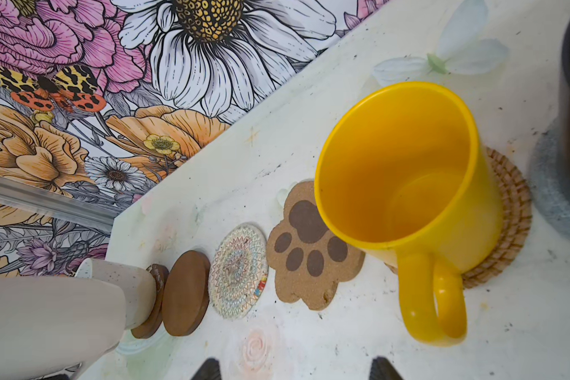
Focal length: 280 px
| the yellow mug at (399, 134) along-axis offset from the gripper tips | 11.2 centimeters |
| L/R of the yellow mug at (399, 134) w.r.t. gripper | right |
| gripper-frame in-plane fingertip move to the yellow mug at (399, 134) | 6.7 centimeters to the right and 4.9 centimeters up |
